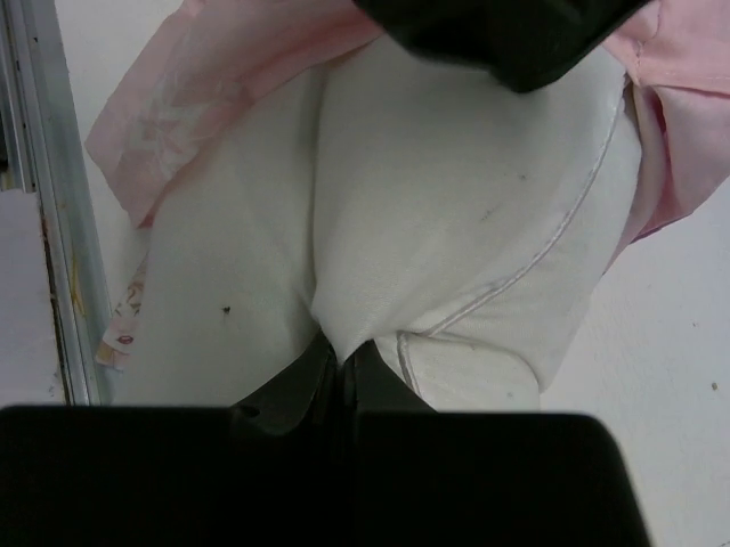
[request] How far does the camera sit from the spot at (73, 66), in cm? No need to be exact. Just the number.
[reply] 39
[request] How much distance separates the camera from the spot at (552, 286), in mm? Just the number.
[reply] 150
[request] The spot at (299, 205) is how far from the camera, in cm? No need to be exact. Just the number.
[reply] 14
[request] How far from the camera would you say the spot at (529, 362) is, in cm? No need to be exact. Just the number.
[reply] 16
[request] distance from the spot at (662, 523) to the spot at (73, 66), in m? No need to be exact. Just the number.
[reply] 0.63
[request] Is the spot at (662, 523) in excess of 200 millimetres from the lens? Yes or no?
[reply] yes
